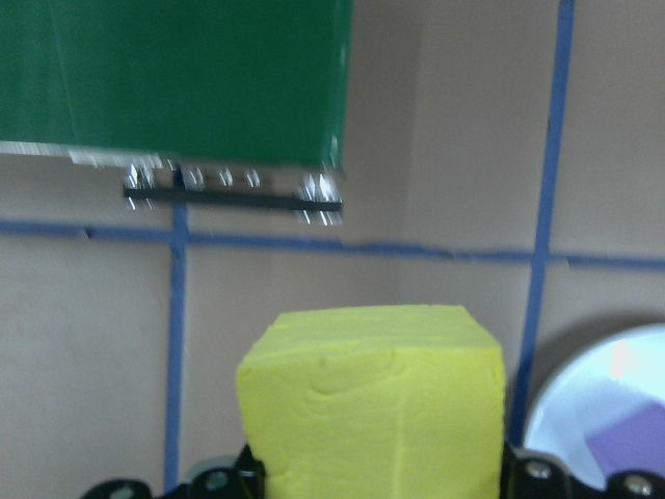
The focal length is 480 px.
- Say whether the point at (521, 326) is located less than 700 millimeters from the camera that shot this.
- yep
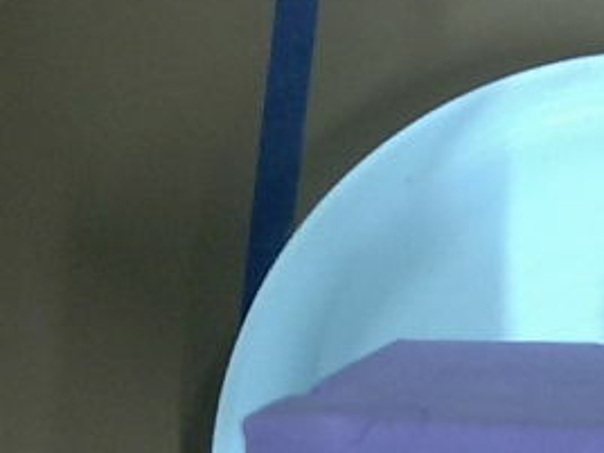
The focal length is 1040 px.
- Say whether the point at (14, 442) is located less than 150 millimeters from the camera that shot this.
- nope
